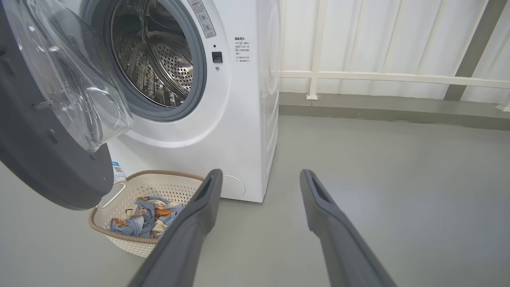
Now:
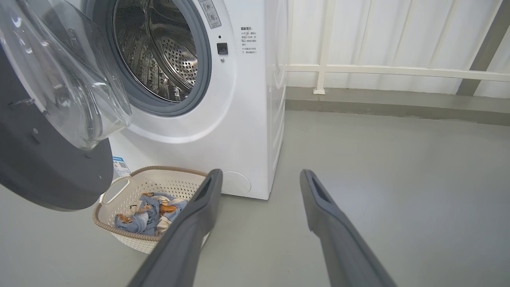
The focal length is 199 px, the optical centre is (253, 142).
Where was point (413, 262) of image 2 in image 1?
[403, 261]
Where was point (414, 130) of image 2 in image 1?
[404, 134]
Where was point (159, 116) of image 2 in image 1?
[156, 121]
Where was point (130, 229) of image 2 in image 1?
[126, 232]
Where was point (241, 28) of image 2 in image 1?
[235, 38]
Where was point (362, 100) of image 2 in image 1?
[354, 105]
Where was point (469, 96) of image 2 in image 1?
[456, 101]
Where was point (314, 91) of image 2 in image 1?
[307, 96]
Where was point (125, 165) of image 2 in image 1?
[121, 169]
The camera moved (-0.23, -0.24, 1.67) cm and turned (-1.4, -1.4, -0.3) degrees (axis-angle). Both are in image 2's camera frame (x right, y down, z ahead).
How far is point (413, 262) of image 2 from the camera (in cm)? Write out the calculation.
Same point in image 1: (403, 261)
Lens distortion: too large to triangulate
Depth by eye ≈ 45.4 cm
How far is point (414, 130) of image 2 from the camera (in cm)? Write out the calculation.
Same point in image 1: (404, 134)
Lens distortion: too large to triangulate
Depth by eye ≈ 95.2 cm
